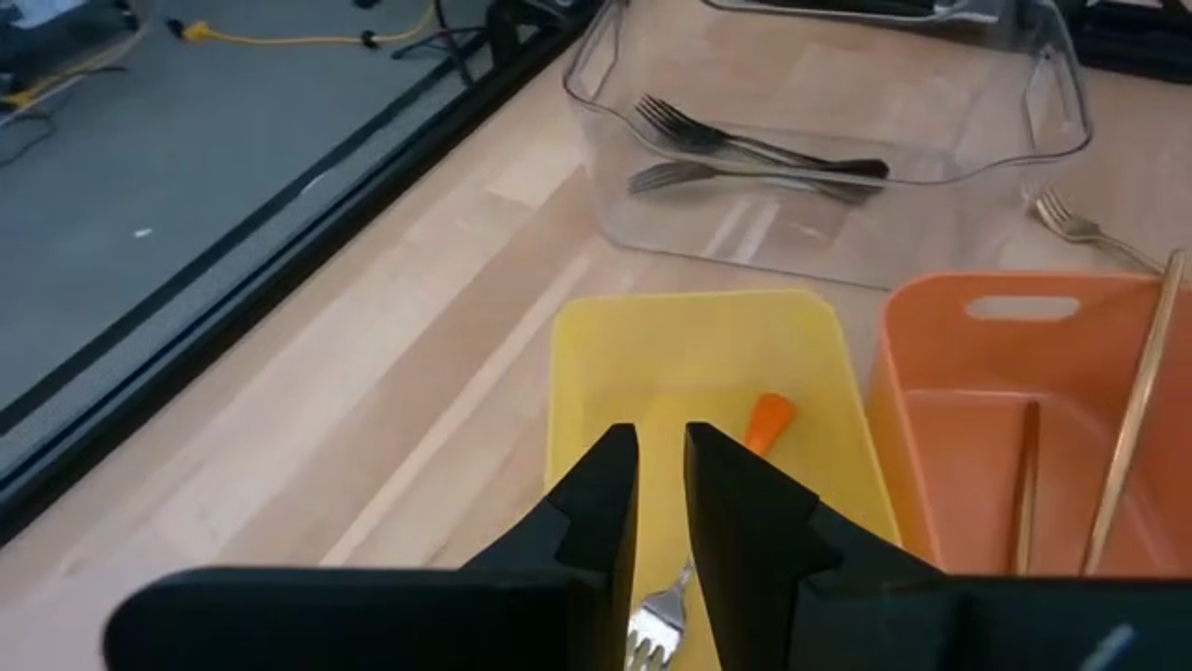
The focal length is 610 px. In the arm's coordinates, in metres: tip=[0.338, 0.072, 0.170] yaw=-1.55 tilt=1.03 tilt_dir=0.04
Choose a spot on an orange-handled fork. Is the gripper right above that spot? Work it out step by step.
Orange-handled fork: at (656, 617)
Where the gripper would land: (645, 649)
Error right in the image: about 0.005 m
Error up in the image: about 0.012 m
Image right, in the arm's axes = (cos(yaw), sin(yaw)) = (cos(-1.55), sin(-1.55)) = (0.021, -1.000)
Image up, in the arm's axes = (-sin(yaw), cos(yaw)) = (1.000, 0.021)
Move = error right * image right + error up * image up = 0.005 * (0.021, -1.000) + 0.012 * (1.000, 0.021) = (0.012, -0.005) m
Target = tip + move = (0.338, 0.072) + (0.012, -0.005) = (0.350, 0.067) m
Length of the move = sqrt(0.012^2 + (-0.005)^2) = 0.013 m
Lined up (within 0.02 m)? 0.013 < 0.02, so yes
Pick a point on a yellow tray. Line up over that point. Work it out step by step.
Yellow tray: at (615, 373)
Where the gripper would land: (645, 649)
Error right in the image: about -0.010 m
Error up in the image: about 0.130 m
Image right, in the arm's axes = (cos(yaw), sin(yaw)) = (cos(-1.55), sin(-1.55)) = (0.021, -1.000)
Image up, in the arm's axes = (-sin(yaw), cos(yaw)) = (1.000, 0.021)
Move = error right * image right + error up * image up = -0.010 * (0.021, -1.000) + 0.130 * (1.000, 0.021) = (0.130, 0.013) m
Target = tip + move = (0.338, 0.072) + (0.130, 0.013) = (0.468, 0.085) m
Length of the move = sqrt(0.130^2 + 0.013^2) = 0.131 m
Lined up already (within 0.02 m)? 0.131 >= 0.02, so no
